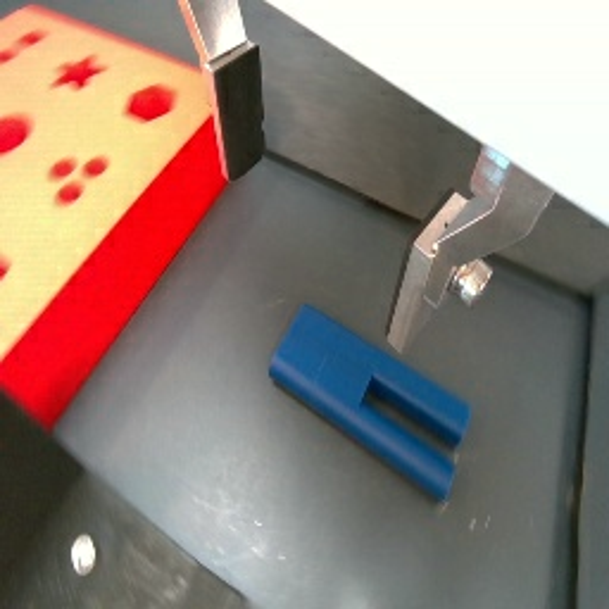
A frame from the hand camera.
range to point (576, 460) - 189 millimetres
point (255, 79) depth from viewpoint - 135 millimetres
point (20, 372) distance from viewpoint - 174 millimetres
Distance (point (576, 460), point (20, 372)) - 278 millimetres
